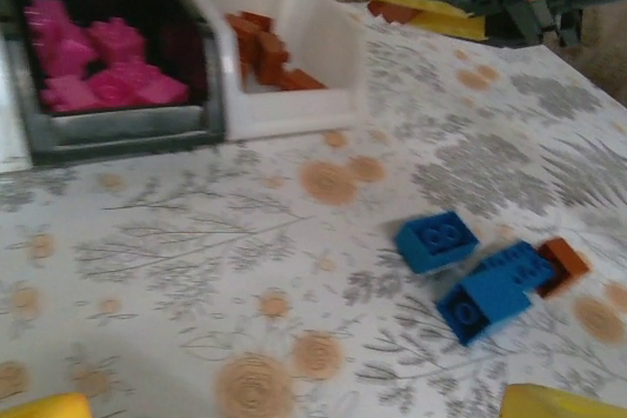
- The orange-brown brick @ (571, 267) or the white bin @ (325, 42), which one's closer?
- the orange-brown brick
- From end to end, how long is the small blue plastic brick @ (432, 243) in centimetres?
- 5.4 cm
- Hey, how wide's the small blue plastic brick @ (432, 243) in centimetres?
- 3.6 cm
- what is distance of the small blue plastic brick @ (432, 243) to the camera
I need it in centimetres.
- 30.3 cm
